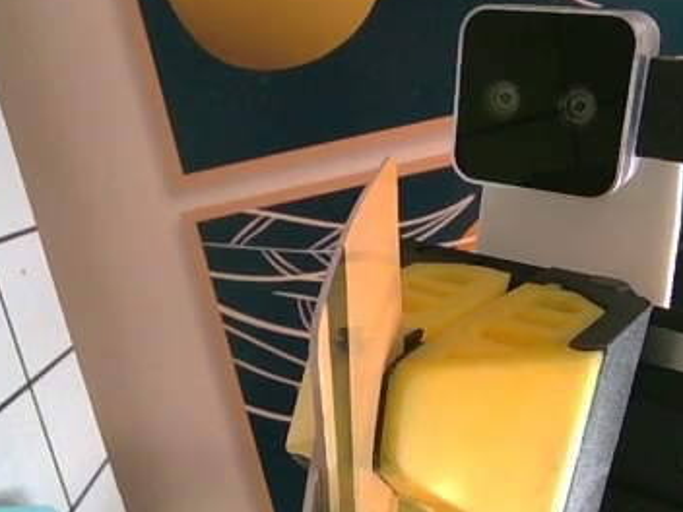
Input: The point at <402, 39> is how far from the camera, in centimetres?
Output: 65.8 centimetres.
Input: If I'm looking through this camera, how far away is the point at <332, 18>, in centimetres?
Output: 65.5 centimetres.
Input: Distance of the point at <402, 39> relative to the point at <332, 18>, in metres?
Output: 0.061 metres.
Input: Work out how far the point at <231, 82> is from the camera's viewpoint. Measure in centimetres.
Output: 66.2 centimetres.
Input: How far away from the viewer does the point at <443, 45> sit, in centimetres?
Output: 65.9 centimetres.
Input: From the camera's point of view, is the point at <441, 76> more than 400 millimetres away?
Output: Yes.
